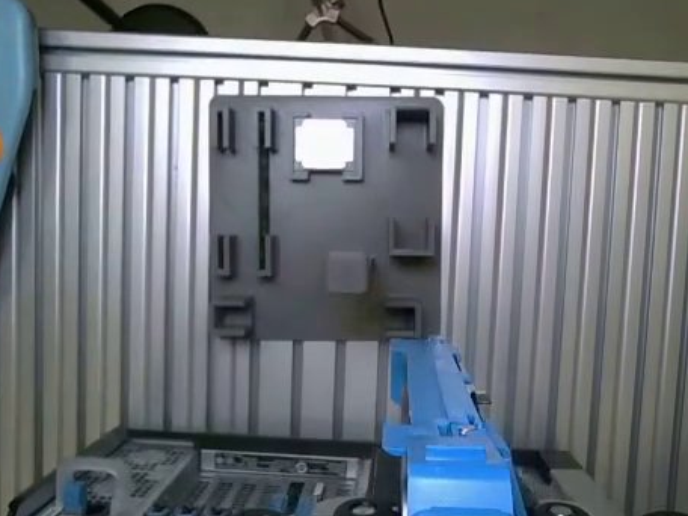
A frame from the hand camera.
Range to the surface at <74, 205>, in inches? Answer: 21.8 in
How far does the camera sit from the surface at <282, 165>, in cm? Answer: 53.6 cm
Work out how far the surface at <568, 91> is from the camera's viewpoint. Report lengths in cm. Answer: 53.7 cm
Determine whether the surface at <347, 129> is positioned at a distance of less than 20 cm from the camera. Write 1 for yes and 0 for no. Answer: 0
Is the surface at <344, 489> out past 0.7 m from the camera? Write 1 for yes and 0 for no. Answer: 0
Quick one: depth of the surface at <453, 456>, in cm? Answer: 11.9 cm
